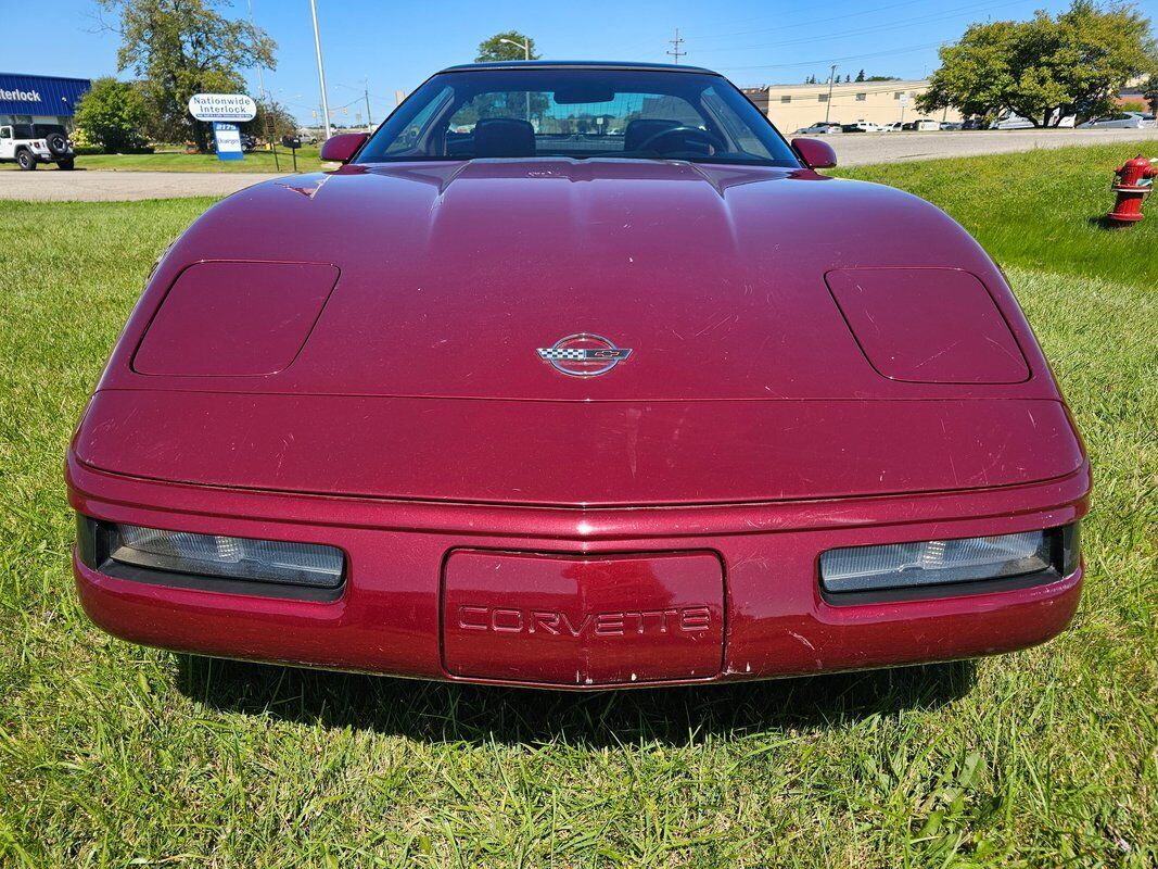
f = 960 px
1. how long is the windshield actually, not in the image
1.27 m
2. How far is the corvette lettering near (586, 621) from the headlight lens near (947, 561)?
0.64 m
3. Estimate how far from the lens the windshield is.
3.35 m
4. Which is physically bigger? the black roof or the headlight lens near (947, 561)
the black roof
5. Could you tell me how long the corvette lettering is in the real world?
0.41 m
6. What's the real length of the front bumper, longest dimension?
1.70 m
